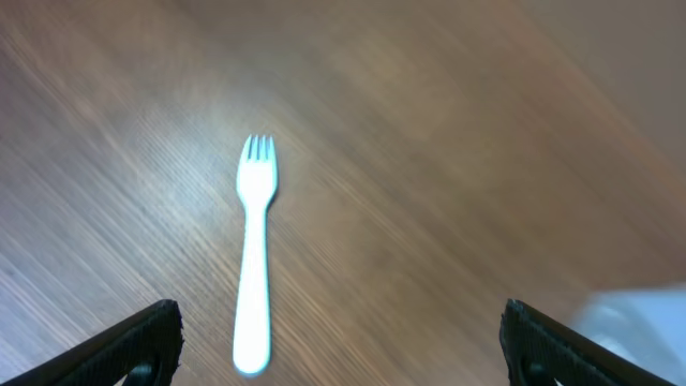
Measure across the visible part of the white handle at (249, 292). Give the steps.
Physical span ~ 1.9 cm
Opposite edges: (238, 292), (268, 292)
Span in the image = 268 - 238 = 30 px
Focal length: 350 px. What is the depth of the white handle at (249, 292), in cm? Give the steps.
Depth = focal length * physical span / span in the image = 350 * 1.9 / 30 = 22.2 cm
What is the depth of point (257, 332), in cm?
22.1
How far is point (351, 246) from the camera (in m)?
0.256
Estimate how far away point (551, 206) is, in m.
0.306
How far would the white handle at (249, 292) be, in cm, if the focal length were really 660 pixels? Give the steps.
Depth = focal length * physical span / span in the image = 660 * 1.9 / 30 = 41.8 cm
